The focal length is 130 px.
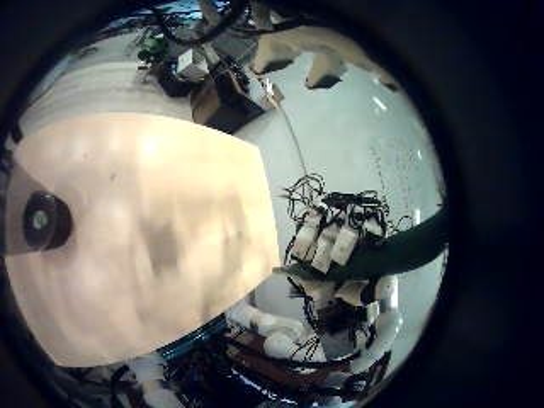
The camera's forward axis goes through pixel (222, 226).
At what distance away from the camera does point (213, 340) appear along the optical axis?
43.9 centimetres

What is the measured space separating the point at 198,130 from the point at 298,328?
2.663 ft

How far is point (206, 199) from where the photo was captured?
1.412ft

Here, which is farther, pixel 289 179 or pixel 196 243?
pixel 289 179

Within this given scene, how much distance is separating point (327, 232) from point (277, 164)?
1.172 metres

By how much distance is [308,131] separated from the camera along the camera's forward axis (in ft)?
2.468

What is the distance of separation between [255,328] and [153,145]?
0.742 metres

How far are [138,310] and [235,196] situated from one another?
0.521 meters

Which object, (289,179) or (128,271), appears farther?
(289,179)

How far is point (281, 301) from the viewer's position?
123.4 cm

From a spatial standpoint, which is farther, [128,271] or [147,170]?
[147,170]

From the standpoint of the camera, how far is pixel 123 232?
0.265 m

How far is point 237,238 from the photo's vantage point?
513mm

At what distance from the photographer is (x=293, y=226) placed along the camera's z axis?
1.050 meters

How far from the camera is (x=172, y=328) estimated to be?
311 millimetres

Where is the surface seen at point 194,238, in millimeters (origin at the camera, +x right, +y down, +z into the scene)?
(-84, 40, 392)

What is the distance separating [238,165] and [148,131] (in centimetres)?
40.0

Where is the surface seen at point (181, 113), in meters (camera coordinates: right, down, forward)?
(-0.470, -1.320, 1.123)

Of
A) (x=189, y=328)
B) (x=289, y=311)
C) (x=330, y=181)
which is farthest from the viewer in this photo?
(x=289, y=311)

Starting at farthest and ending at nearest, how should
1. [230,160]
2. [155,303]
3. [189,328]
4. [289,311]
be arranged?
[289,311] → [230,160] → [189,328] → [155,303]

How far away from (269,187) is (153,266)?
116.9 centimetres

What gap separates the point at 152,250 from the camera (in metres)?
0.309

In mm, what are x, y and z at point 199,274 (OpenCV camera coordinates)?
(-70, 157, 392)
